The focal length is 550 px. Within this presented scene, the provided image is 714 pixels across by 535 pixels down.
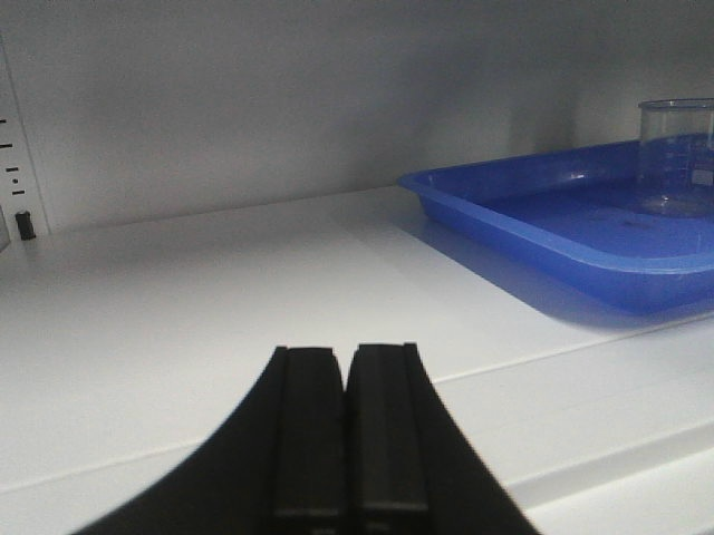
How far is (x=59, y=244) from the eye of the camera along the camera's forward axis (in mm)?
459

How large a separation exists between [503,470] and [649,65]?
2.045 ft

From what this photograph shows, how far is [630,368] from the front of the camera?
215 millimetres

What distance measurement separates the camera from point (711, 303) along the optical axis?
25.4 cm

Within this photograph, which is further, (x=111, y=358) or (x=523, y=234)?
(x=523, y=234)

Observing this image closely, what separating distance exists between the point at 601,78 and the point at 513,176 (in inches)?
9.66

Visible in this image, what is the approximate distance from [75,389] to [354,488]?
20.2cm

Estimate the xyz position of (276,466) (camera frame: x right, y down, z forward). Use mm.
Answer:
(-9, 31, 76)

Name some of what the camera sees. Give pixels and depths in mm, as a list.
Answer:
- small black peg [25, 223]: 483 mm
- tray [524, 229]: 288 mm
- bare shelf [224, 290]: 332 mm

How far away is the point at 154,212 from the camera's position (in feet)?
1.71

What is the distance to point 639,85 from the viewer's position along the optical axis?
64.2 cm

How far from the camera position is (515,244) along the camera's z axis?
1.020ft

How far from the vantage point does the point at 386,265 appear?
34.6cm

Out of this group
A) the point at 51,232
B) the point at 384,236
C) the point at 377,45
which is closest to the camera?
the point at 384,236

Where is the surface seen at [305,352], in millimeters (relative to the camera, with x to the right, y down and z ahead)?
(-8, 22, 107)

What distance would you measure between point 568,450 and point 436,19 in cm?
47.8

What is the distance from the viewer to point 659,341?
0.23 metres

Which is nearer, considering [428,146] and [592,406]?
[592,406]
